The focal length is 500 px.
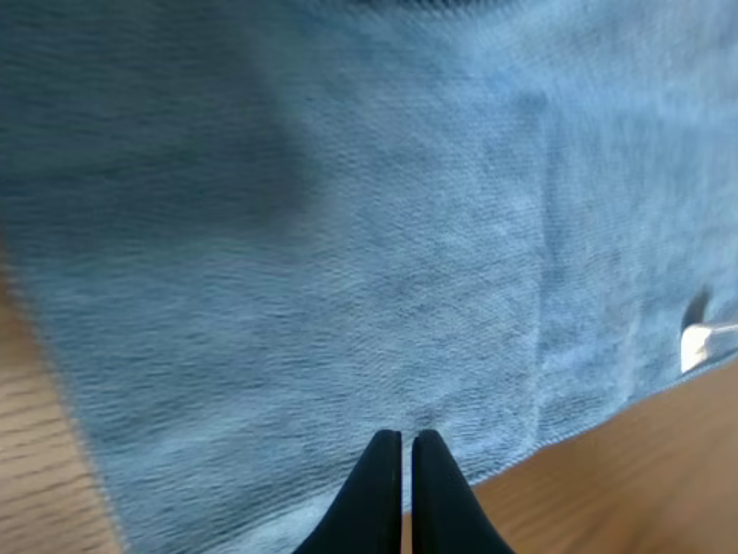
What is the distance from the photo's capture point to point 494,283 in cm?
17.7

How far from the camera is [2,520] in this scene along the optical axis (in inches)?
4.87

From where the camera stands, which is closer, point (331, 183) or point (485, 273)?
point (331, 183)

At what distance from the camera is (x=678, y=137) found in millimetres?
207

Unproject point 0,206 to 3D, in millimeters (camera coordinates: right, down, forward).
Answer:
(-77, -15, 109)

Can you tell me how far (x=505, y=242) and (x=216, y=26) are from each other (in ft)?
0.36

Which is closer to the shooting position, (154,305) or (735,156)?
(154,305)

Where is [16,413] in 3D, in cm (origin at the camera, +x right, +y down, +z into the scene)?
(-8.1, 3.1, 12.0)

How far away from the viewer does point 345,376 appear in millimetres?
156

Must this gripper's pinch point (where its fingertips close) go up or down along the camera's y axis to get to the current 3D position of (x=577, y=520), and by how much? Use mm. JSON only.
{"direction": "down", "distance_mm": 86}

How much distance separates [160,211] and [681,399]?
0.27 metres

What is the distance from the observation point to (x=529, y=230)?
0.18 m

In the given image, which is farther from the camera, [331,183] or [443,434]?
[443,434]

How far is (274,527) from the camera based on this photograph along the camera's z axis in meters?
0.15

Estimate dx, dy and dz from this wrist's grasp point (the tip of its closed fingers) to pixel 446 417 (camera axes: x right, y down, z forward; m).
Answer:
(0.023, 0.017, 0.084)

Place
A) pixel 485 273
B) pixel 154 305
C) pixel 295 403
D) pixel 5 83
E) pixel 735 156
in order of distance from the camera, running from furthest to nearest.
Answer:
1. pixel 735 156
2. pixel 485 273
3. pixel 295 403
4. pixel 154 305
5. pixel 5 83

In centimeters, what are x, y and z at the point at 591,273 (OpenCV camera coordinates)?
(9.1, -0.2, 19.9)

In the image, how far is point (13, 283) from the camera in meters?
0.11

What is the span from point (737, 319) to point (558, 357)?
0.483ft

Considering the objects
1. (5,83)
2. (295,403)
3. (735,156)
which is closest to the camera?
(5,83)

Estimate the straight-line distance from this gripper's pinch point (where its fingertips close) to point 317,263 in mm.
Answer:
67

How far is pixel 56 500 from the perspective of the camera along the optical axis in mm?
128

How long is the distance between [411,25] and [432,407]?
0.401 feet

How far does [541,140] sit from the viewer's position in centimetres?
17.1

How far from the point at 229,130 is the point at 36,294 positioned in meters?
0.06

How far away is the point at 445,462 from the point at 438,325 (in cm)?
9.6

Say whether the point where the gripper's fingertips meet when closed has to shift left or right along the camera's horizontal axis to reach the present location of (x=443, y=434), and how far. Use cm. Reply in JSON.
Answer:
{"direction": "right", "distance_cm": 2.2}
